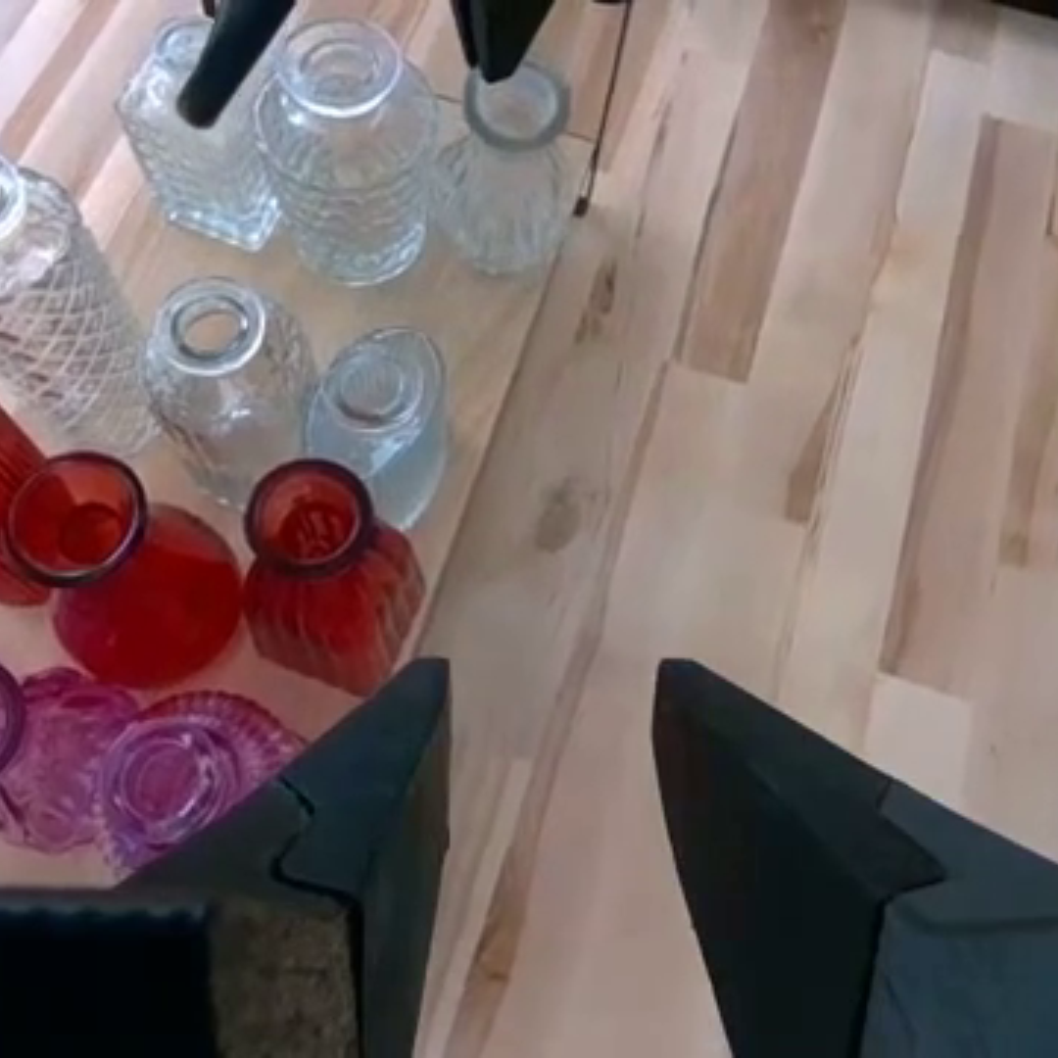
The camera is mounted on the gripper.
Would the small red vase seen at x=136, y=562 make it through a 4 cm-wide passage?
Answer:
no
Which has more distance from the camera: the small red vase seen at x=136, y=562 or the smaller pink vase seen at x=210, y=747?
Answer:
the small red vase
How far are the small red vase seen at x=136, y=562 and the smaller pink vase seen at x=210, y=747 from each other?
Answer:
roughly 0.079 m
